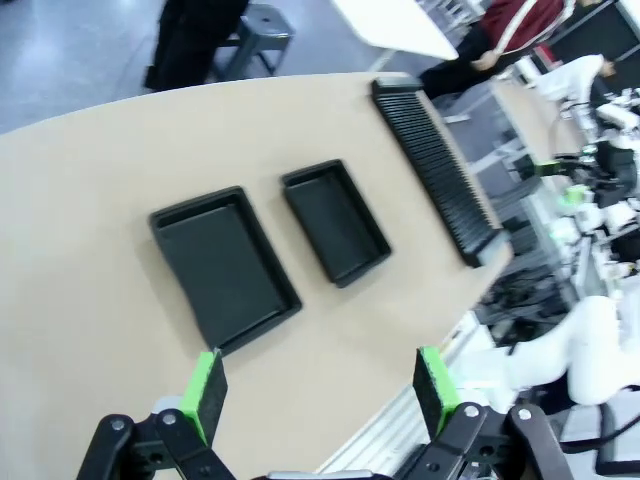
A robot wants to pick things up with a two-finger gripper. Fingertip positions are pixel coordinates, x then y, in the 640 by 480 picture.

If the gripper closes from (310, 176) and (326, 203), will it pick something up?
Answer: No

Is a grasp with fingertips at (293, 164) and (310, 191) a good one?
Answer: Yes

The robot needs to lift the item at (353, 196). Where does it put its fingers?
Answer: [[303, 164], [314, 186]]

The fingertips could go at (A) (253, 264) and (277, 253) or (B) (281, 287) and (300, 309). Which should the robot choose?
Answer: A

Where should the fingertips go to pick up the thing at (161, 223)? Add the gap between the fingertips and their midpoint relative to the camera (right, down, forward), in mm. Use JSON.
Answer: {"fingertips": [[170, 294], [190, 284]], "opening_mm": 28, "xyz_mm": [-169, 54, 410]}

